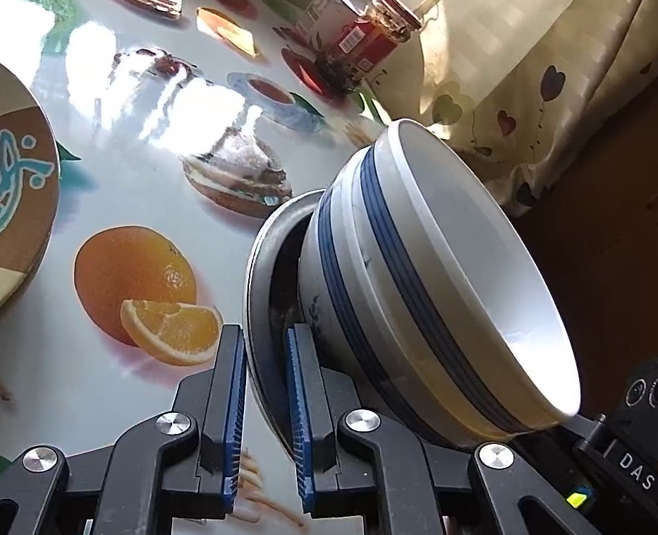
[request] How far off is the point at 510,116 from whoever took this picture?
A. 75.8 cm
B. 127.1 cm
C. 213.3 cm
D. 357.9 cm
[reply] A.
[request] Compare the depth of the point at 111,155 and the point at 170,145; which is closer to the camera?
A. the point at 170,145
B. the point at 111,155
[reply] B.
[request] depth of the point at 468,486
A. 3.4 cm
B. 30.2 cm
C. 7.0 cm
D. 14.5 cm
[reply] C.
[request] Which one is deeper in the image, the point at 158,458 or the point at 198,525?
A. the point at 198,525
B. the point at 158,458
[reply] A.
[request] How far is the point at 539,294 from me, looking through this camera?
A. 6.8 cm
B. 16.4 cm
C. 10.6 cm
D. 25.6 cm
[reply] B.
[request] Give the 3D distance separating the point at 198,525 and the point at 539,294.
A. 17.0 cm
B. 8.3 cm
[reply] A.
